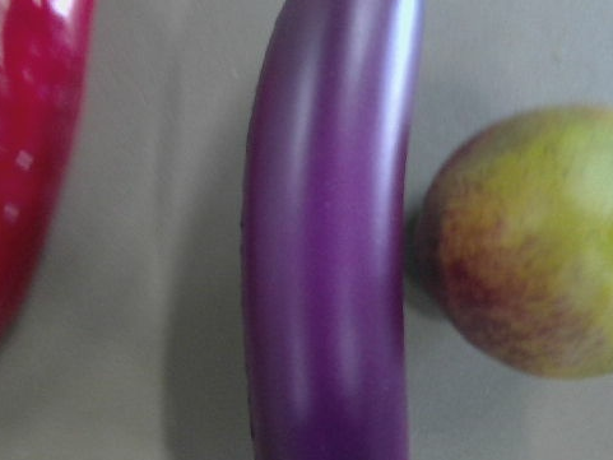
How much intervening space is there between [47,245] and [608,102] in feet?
0.660

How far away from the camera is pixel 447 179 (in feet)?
0.528

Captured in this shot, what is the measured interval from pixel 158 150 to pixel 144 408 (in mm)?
80

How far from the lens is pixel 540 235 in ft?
0.454

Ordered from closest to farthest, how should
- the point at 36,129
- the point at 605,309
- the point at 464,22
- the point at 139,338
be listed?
the point at 605,309, the point at 36,129, the point at 139,338, the point at 464,22

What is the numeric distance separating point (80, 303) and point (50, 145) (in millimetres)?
49

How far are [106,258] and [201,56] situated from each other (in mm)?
71

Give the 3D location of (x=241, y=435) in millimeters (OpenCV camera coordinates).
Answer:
(-20, 65, 188)

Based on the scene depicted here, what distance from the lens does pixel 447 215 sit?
15.6cm

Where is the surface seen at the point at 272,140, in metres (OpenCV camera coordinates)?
(-0.006, -0.017, 0.110)

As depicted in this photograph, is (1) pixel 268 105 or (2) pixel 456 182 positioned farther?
(2) pixel 456 182

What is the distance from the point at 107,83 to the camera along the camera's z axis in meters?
0.184

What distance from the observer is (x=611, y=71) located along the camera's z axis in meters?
0.220

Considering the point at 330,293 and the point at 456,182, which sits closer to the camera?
the point at 330,293

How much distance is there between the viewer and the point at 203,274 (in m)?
0.188

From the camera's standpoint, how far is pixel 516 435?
0.206 meters

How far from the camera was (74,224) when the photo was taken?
0.181 m

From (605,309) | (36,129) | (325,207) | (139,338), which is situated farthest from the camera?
(139,338)

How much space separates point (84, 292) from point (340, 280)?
4.09 inches

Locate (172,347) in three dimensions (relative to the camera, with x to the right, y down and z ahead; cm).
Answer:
(-4.2, 3.7, 18.5)

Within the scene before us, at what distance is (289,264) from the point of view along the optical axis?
0.109m

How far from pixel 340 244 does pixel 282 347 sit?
22 mm

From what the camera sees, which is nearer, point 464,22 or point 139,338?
point 139,338
